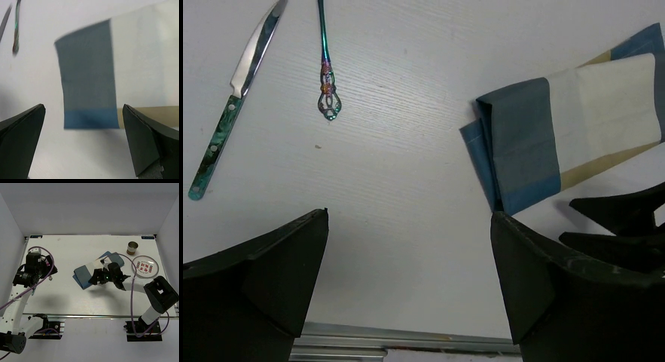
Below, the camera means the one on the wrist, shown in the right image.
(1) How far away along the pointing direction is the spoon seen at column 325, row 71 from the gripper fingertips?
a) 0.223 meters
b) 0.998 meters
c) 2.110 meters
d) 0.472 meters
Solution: a)
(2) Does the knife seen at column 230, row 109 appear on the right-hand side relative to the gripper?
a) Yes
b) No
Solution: b)
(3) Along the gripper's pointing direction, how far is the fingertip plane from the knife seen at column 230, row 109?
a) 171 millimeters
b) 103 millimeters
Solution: a)
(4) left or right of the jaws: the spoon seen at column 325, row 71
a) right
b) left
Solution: b)
